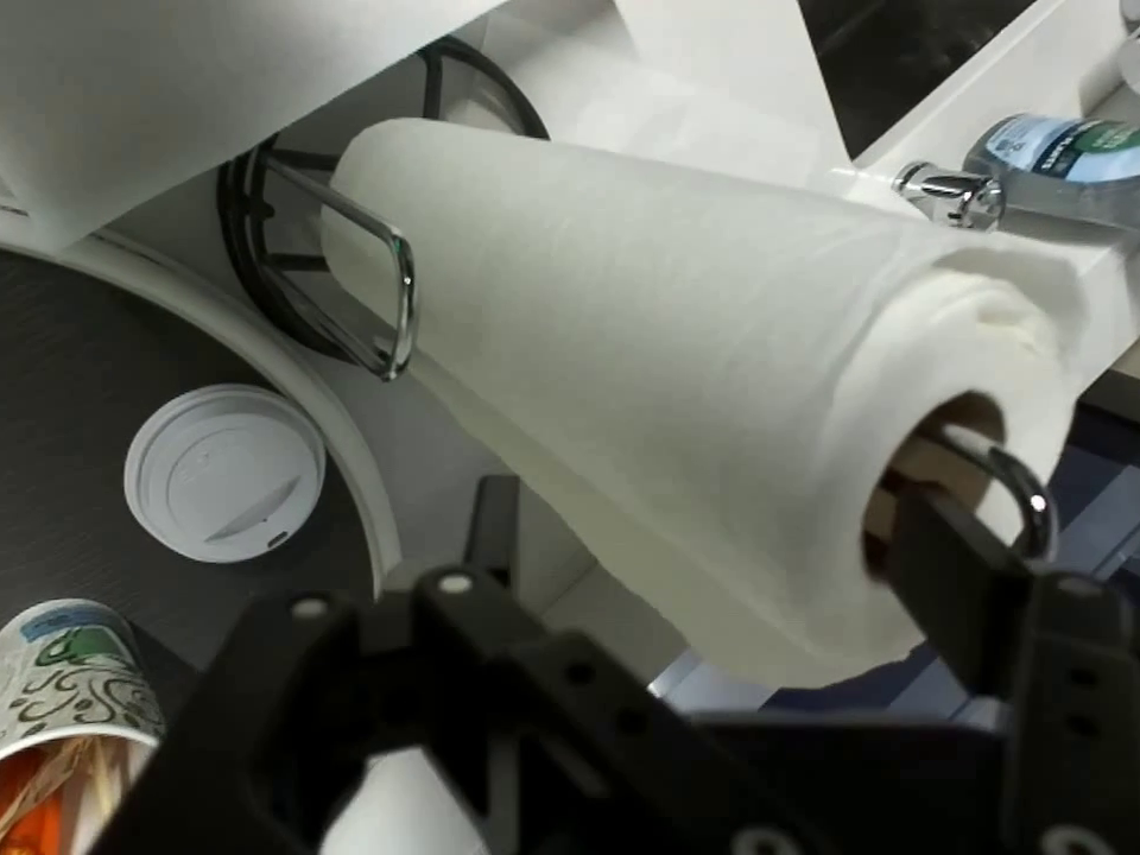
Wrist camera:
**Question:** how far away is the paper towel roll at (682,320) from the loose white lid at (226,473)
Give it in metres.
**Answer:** about 0.284 metres

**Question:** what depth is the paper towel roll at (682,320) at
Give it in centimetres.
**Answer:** about 19.5 centimetres

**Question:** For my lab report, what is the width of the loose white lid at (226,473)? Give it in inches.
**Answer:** about 3.5 inches

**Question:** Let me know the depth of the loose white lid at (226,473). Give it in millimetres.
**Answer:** about 409 millimetres

